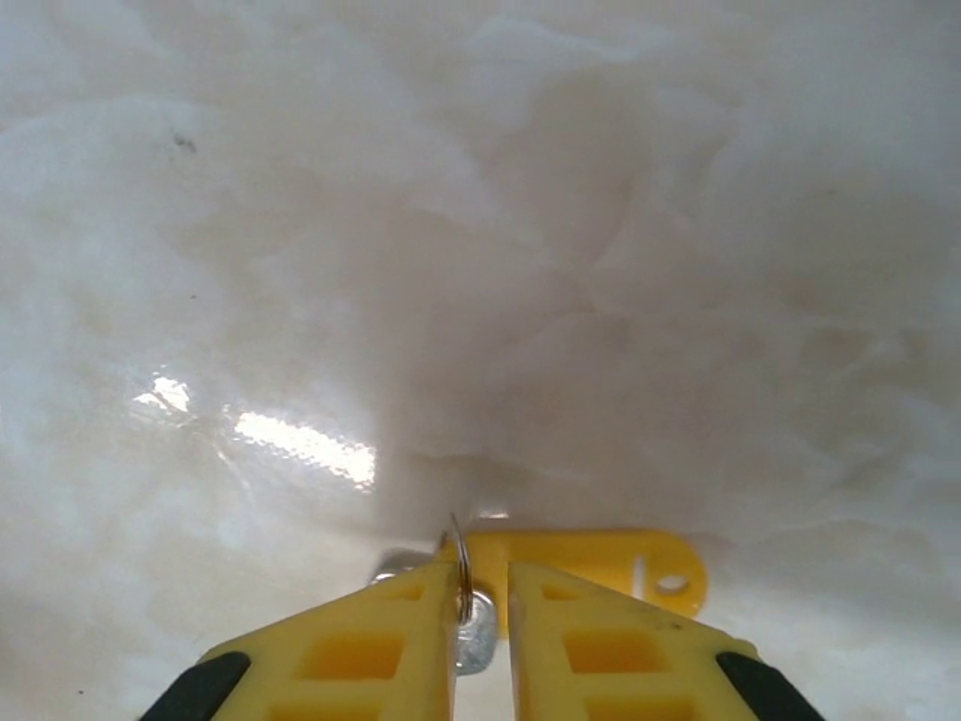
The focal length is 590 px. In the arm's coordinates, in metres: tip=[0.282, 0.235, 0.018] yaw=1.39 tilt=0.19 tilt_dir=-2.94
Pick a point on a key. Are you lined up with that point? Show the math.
Key: at (478, 639)
Where the gripper would land: (488, 555)
Error right in the image ≈ -0.002 m
Error up in the image ≈ -0.018 m
Image right, in the arm's axes = (cos(yaw), sin(yaw)) = (cos(1.39), sin(1.39)) = (0.180, 0.984)
Image up, in the arm's axes = (-sin(yaw), cos(yaw)) = (-0.984, 0.180)
Move = error right × image right + error up × image up = -0.002 × (0.180, 0.984) + (-0.018) × (-0.984, 0.180) = (0.017, -0.005) m
Goal = tip + move = (0.282, 0.235) + (0.017, -0.005) = (0.299, 0.230) m
Length of the move = √(0.017² + (-0.005)²) = 0.018 m
Lined up (within 0.02 m)? 0.018 < 0.02, so yes
